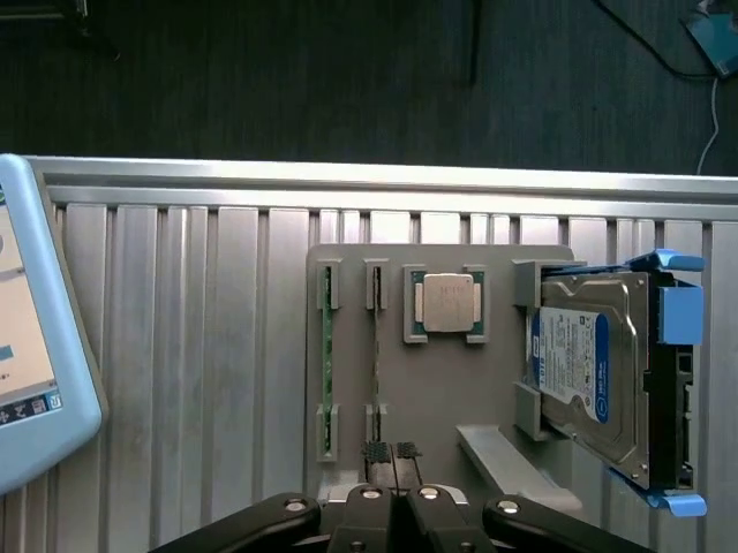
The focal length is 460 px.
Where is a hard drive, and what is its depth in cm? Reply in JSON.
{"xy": [611, 380], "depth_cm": 23.3}
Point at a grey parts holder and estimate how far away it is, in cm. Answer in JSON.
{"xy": [446, 380], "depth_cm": 35.1}
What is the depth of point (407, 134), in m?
1.217
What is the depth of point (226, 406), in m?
0.354
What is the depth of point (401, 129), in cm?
121.7
